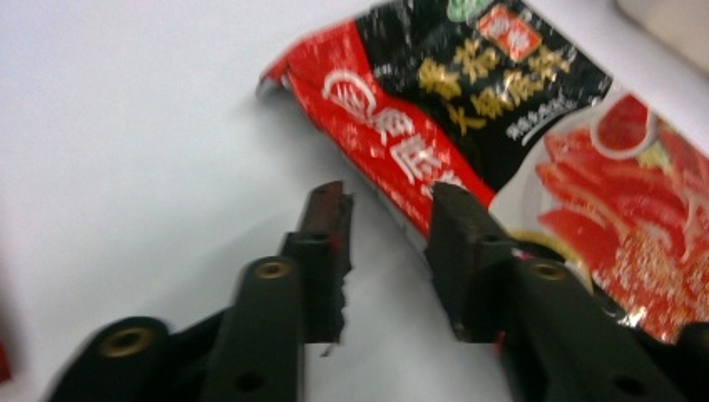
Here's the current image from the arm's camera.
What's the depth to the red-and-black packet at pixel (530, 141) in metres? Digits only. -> 0.150
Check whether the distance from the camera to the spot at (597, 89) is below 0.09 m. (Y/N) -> N
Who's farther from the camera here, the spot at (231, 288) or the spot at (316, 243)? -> spot at (231, 288)
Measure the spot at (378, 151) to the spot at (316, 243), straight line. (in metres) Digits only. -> 0.076
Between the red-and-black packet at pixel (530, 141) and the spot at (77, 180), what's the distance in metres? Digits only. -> 0.194
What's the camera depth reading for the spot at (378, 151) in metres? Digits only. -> 0.147
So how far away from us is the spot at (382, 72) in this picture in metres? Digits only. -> 0.162
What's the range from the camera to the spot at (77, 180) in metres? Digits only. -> 0.156
